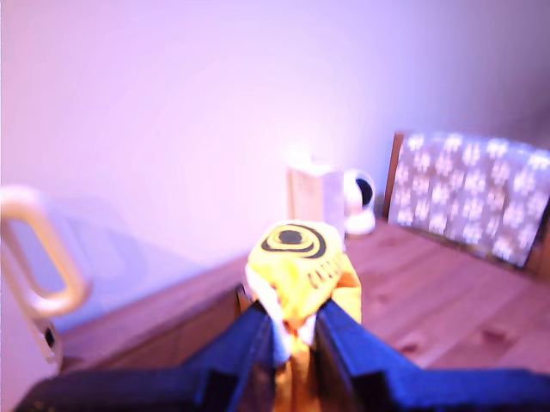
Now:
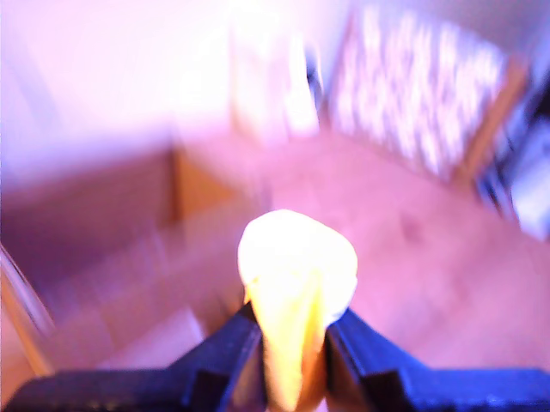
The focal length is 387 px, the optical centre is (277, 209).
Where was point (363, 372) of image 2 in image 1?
on the gripper
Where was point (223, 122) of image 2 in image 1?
hidden
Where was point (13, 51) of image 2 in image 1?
[110, 204]
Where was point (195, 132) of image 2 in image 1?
hidden
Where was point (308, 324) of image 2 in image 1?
moved
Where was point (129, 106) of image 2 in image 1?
[206, 231]
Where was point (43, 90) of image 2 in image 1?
[135, 231]
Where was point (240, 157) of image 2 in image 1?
hidden
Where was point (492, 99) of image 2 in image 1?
out of view
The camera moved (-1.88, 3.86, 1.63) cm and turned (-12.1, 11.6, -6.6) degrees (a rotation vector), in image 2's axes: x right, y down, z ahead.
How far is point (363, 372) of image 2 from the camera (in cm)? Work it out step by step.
Match in image 1: it moves with the camera, so can't triangulate
Depth by eye: about 7.4 cm
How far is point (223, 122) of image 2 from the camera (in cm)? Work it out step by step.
Match in image 1: hidden, so can't triangulate
Depth by eye: about 67.5 cm
